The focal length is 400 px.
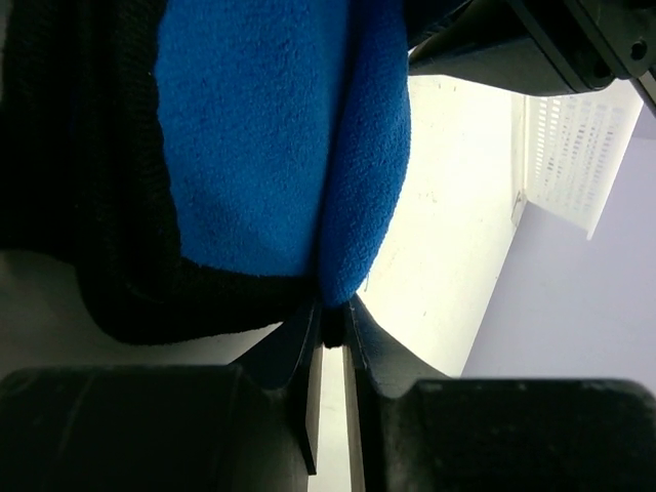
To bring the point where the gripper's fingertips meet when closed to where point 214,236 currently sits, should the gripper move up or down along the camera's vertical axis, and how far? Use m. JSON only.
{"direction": "up", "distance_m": 0.022}

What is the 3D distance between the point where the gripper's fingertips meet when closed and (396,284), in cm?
11.7

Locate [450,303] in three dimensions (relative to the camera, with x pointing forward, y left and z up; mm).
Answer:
(403, -114, -51)

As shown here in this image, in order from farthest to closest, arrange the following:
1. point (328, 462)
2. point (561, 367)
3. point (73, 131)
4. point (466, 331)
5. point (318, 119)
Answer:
point (561, 367) > point (466, 331) > point (328, 462) > point (318, 119) > point (73, 131)

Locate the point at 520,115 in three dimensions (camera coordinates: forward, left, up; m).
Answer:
(0.439, -0.202, 0.151)

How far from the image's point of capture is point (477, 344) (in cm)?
65.4

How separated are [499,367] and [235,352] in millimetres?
627

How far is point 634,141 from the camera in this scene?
0.720m

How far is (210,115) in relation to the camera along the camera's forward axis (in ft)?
0.332

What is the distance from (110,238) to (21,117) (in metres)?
0.026

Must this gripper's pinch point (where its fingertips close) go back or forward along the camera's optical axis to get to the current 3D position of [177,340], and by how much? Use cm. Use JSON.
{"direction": "back", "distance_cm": 4.3}

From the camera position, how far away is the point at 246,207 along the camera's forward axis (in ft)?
0.375

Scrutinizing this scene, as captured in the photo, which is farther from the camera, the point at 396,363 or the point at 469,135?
the point at 469,135

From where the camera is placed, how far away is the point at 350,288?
5.25 inches

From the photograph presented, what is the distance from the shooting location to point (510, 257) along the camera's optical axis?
27.64 inches

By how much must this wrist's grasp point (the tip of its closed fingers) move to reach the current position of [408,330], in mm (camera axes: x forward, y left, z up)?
(158, -56, -42)

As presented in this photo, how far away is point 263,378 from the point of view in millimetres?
72

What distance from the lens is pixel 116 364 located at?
0.103 meters

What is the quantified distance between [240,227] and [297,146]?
3.1 cm

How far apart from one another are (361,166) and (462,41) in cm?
4.5

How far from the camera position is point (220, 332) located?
0.117m

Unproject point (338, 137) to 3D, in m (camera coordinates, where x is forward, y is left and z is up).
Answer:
(0.132, -0.001, 0.038)

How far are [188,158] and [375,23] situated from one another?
0.072 meters

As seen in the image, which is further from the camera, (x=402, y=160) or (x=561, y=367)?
(x=561, y=367)

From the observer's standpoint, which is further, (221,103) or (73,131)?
(221,103)

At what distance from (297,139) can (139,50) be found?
0.051 m

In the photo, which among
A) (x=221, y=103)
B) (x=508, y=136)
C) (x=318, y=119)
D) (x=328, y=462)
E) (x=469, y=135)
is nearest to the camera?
(x=221, y=103)
